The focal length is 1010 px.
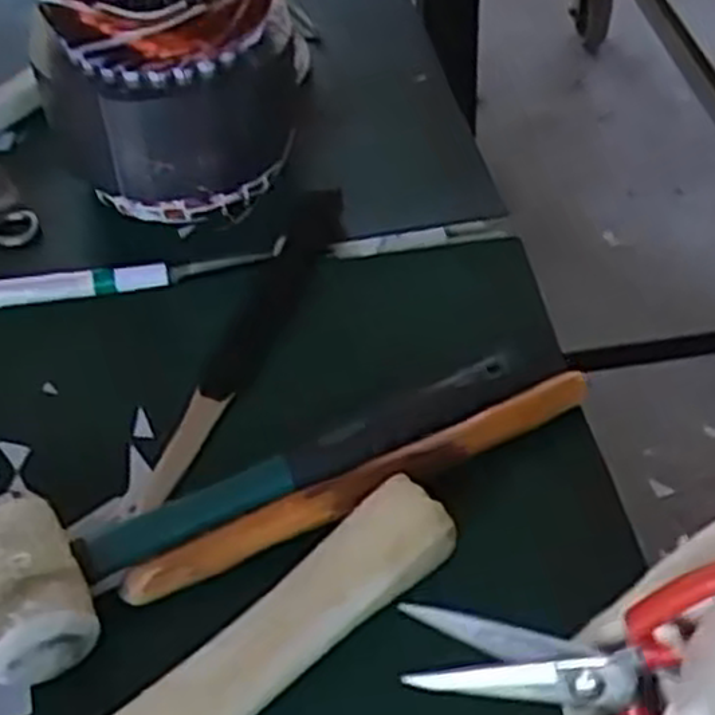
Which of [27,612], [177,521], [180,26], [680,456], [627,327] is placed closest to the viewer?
[27,612]

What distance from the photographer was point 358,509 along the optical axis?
467 millimetres

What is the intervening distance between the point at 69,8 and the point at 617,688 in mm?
415

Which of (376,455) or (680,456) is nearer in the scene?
(376,455)

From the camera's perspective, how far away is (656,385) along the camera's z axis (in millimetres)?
1368

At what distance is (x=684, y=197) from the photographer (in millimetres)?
1693

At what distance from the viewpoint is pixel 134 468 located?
51.2 cm

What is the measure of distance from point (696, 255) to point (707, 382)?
14.83 inches

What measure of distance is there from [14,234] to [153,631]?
0.894ft

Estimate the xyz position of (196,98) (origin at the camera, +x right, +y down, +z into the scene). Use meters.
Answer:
(-0.086, -0.139, 0.547)

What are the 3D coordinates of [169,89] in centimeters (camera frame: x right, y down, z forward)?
(-9.9, -14.2, 53.9)

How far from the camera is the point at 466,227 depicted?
61.9 centimetres

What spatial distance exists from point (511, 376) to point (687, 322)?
123.4 cm

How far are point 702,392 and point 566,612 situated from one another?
96.7cm

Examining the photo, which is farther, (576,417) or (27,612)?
(576,417)

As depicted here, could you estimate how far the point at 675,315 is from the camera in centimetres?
165.4

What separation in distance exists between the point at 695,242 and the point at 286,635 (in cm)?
142.3

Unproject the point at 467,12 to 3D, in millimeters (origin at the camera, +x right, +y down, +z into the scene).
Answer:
(150, -469, 1363)

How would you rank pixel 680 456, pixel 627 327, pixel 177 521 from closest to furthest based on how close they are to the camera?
1. pixel 177 521
2. pixel 680 456
3. pixel 627 327

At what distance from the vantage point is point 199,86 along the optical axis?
1.791ft

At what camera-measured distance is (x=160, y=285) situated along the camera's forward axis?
58.9 centimetres

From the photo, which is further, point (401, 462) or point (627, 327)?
point (627, 327)

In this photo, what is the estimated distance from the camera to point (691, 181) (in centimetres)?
170.8
